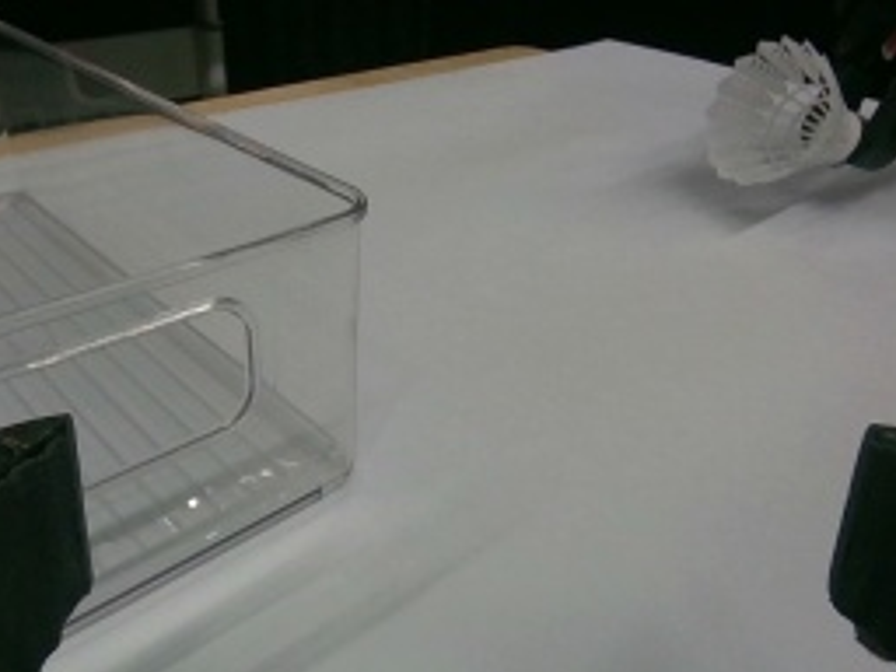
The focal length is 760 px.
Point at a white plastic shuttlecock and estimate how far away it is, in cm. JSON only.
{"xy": [782, 124], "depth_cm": 35.5}
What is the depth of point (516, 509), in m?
0.204
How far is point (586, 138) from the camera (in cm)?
44.8
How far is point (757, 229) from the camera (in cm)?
35.6
